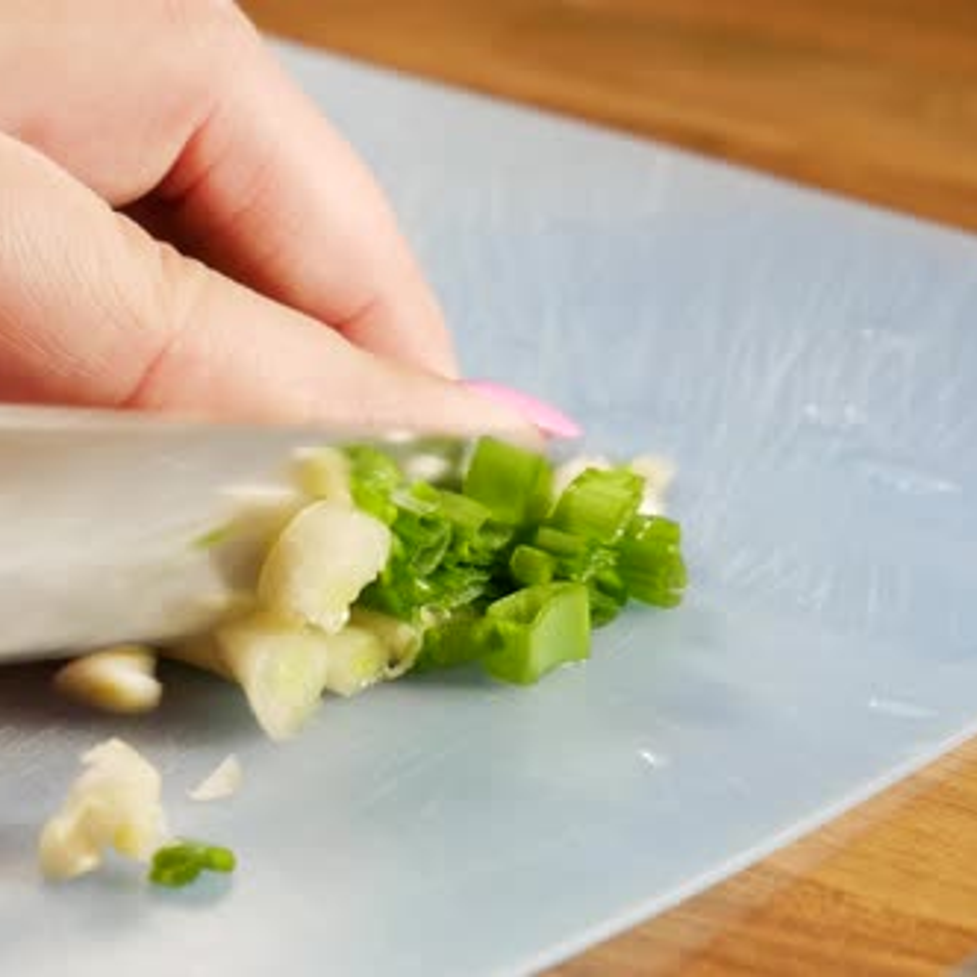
Pixel x=463, y=766 lies at roughly 41.7cm from the camera.
Comparing how far pixel x=304, y=257 and the knife near x=57, y=537 are from the camera, the nearer is the knife near x=57, y=537.
Seen from the camera, the chopped green onion near x=539, y=631 lies at a depth of 43.1cm.
Pixel x=69, y=381 has a depth from the camera of 44.0cm.
In camera coordinates, pixel x=748, y=601 has a depth of 46.1cm.
The distance separating the knife near x=57, y=537 and the chopped green onion near x=539, y=631 is roughly 6.3cm.
The distance separating pixel x=304, y=257 and pixel x=69, y=381 is roughly 7.4cm.
